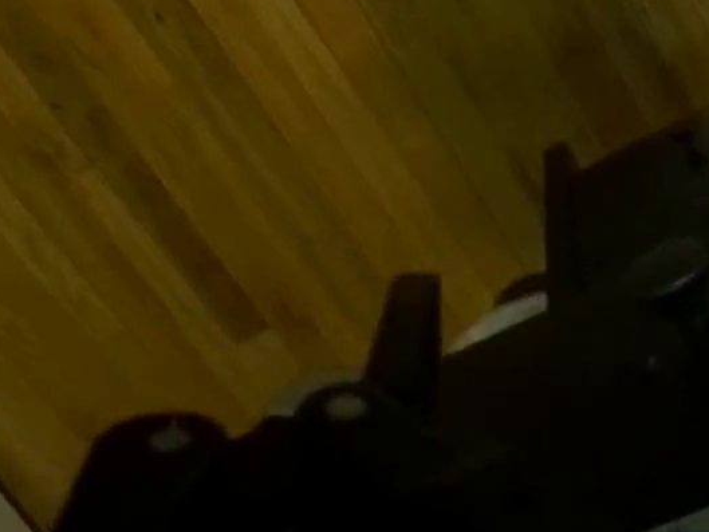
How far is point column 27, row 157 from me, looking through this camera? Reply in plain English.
1.46 m, roughly.
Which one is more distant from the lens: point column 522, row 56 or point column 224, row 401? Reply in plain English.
That's point column 224, row 401.
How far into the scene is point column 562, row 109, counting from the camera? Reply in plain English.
1.29 m, roughly.
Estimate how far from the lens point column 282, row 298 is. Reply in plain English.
Roughly 1.50 m from the viewpoint.
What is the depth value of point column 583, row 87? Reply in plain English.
About 1.27 m.
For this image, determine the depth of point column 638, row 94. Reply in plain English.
It's about 1.27 m away.
